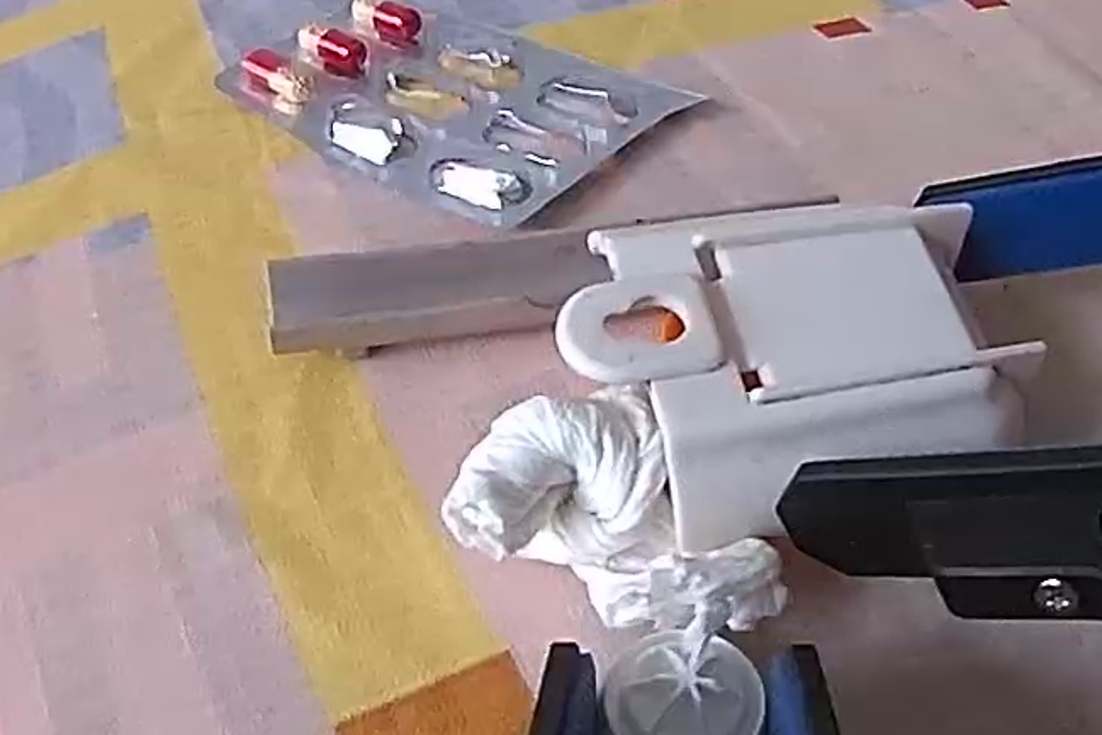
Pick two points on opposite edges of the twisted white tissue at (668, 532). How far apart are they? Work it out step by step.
True size ~ 4.3 cm
Endpoints: (488, 429), (785, 599)
Apparent size = sqrt((785 - 488)**2 + (599 - 429)**2) = 342 px
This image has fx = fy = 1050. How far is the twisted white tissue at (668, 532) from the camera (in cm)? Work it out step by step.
Distance = focal length * true size / apparent size = 1050 * 4.3 / 342 = 13.2 cm
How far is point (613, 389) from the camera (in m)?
0.134
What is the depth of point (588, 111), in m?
0.206
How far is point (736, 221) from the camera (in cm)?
15.1
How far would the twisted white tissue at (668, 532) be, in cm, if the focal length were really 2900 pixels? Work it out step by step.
Distance = focal length * true size / apparent size = 2900 * 4.3 / 342 = 36.5 cm
